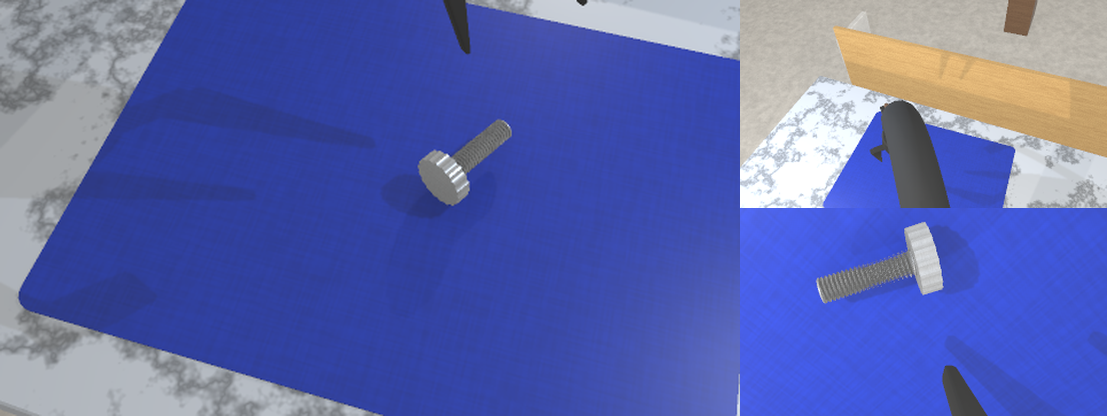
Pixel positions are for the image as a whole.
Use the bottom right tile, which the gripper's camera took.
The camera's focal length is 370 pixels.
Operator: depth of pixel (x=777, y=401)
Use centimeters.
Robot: 31.2 centimetres
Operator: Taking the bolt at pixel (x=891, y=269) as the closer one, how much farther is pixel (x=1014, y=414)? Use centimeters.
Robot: 9.9 centimetres
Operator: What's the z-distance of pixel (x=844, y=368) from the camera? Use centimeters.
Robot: 31.2 centimetres
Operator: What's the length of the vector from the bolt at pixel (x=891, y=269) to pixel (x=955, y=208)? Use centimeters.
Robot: 6.7 centimetres
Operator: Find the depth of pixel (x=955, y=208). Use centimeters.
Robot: 28.3 centimetres
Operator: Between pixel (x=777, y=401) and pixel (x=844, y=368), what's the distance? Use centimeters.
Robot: 7.1 centimetres
